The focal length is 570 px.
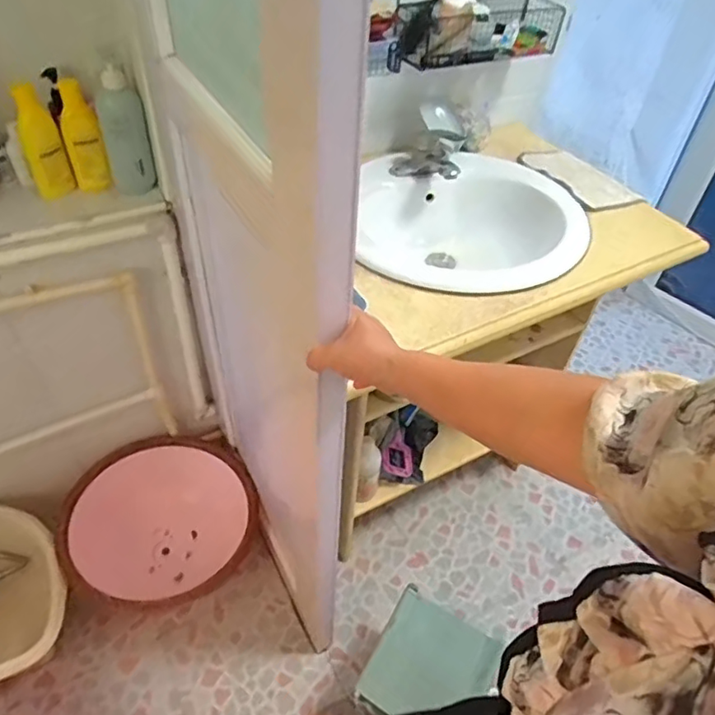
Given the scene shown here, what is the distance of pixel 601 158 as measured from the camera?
2269 mm

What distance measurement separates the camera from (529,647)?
29.1cm

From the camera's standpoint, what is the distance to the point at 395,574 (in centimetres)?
135.4

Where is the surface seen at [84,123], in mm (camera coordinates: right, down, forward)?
(-453, -389, 952)

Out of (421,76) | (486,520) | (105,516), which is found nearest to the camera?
(421,76)

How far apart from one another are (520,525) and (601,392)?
3.894 ft

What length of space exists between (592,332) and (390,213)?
1.28 meters

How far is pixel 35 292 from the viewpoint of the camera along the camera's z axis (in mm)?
1012

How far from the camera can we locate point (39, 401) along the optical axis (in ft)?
3.85

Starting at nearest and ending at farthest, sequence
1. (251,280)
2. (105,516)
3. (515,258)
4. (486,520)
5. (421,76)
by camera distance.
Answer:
(251,280)
(421,76)
(515,258)
(105,516)
(486,520)

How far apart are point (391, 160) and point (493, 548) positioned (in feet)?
3.12

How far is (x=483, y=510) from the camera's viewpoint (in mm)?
1478

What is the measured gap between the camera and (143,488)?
1355 mm

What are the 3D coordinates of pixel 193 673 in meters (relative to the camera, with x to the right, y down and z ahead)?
(-0.335, 0.643, 1.170)

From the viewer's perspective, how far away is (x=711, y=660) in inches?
7.33

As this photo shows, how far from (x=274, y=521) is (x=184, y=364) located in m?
0.40

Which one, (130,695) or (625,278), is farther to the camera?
(130,695)

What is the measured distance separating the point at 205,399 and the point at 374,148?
687 mm

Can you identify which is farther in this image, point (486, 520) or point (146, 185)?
point (486, 520)

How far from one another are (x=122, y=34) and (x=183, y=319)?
516mm

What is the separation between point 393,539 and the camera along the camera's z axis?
141.3 cm

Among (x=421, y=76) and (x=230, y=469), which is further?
(x=230, y=469)

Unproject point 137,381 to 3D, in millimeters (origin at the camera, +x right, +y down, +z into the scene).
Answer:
(-478, 53, 1252)
